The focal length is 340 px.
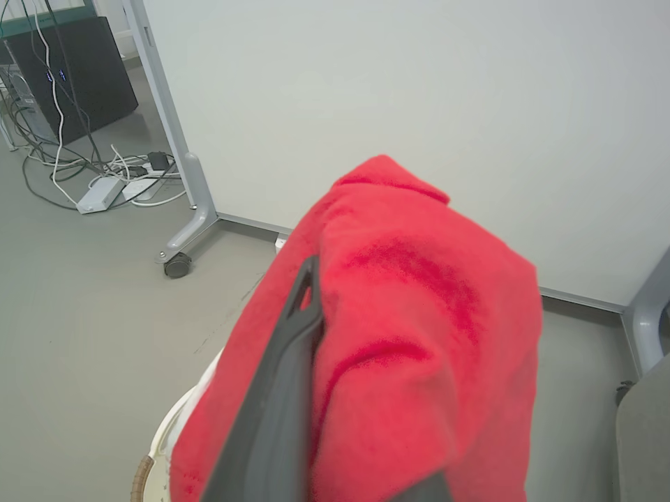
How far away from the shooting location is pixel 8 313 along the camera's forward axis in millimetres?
755

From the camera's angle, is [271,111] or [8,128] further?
[8,128]

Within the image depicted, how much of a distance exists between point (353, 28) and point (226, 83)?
0.275m

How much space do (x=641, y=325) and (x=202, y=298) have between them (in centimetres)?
85.5

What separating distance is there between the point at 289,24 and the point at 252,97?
0.156m

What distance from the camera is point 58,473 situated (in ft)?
1.644

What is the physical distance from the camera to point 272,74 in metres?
0.592

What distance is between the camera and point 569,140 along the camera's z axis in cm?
47.7

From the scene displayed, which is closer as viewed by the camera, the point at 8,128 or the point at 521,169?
the point at 521,169

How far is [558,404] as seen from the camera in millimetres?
557

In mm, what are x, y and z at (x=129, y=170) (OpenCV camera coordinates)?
(-762, -299, 1232)

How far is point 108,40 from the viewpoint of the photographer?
1603 mm

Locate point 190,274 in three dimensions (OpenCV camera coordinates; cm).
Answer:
(-35.8, 5.8, 83.2)

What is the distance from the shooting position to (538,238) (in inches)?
23.13

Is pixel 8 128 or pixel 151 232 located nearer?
pixel 151 232

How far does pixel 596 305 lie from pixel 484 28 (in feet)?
1.719

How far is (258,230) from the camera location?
3.143 ft
